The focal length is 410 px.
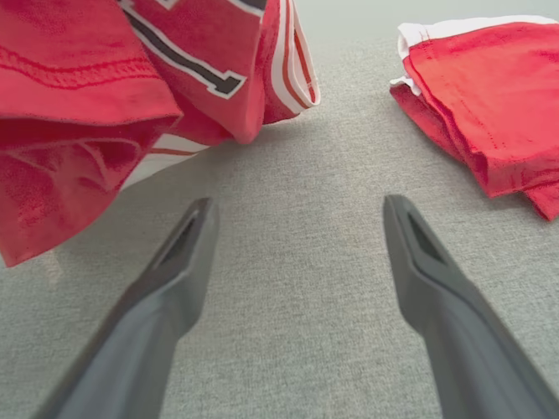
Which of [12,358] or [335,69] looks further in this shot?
[335,69]

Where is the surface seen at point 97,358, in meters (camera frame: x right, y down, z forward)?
(-0.028, 0.023, 0.065)

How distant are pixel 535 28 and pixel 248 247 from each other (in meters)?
0.251

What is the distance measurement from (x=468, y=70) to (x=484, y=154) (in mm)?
89

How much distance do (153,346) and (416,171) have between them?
218 mm

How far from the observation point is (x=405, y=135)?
11.22 inches

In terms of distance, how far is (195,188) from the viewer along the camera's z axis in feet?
0.862

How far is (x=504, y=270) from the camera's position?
201 mm

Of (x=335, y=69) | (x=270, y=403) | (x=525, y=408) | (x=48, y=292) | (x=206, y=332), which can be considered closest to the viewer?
(x=525, y=408)

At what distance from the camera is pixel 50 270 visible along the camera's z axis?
0.753 feet

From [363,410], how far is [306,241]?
0.086 meters

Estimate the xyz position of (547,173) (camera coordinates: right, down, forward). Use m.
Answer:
(0.136, -0.018, 0.206)

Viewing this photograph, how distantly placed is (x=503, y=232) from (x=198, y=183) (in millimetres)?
180

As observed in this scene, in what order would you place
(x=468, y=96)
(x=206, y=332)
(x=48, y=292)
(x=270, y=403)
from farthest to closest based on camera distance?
(x=468, y=96)
(x=48, y=292)
(x=206, y=332)
(x=270, y=403)

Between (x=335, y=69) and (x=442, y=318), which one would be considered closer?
(x=442, y=318)

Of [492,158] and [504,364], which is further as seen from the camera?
[492,158]

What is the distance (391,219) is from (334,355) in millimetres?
105

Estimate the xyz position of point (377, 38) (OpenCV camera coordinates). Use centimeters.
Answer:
(10.7, -18.7, 43.5)

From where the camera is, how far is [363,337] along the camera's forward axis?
0.613 feet

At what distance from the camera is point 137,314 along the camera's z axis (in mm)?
73

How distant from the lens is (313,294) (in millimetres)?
203

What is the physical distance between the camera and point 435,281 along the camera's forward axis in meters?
0.079

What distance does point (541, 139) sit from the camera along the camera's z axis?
0.700 ft
